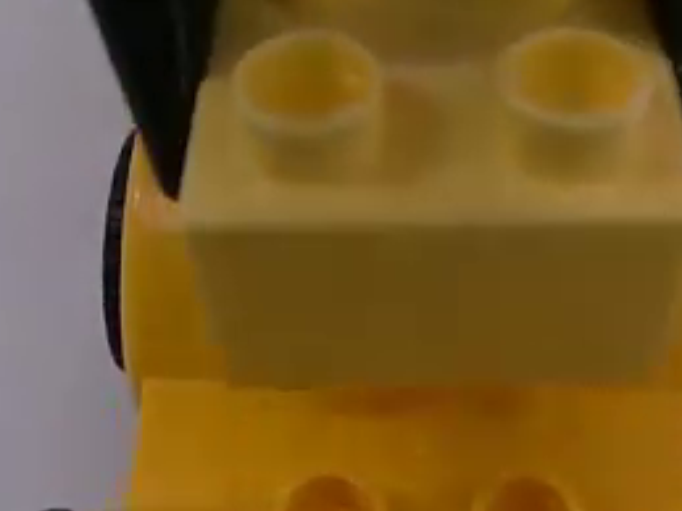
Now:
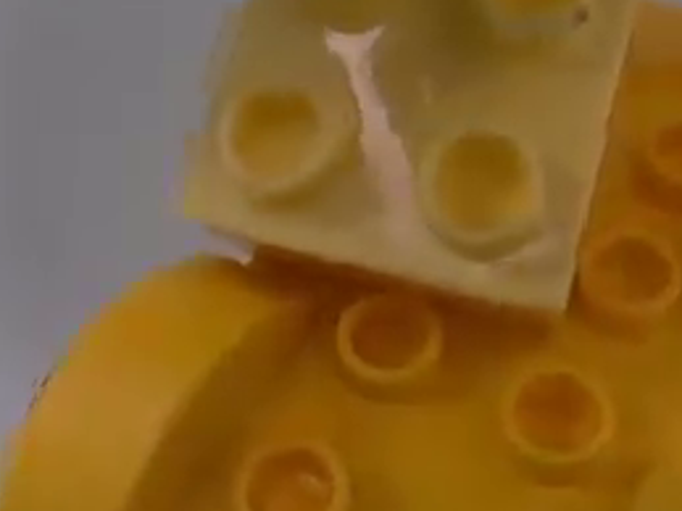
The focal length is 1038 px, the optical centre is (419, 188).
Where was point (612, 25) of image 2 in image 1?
moved
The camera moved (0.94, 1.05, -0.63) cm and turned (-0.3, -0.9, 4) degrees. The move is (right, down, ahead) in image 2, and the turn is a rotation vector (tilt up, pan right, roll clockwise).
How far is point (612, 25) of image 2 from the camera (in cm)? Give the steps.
In image 1: it moved, so can't triangulate
Estimated depth ≈ 8.6 cm
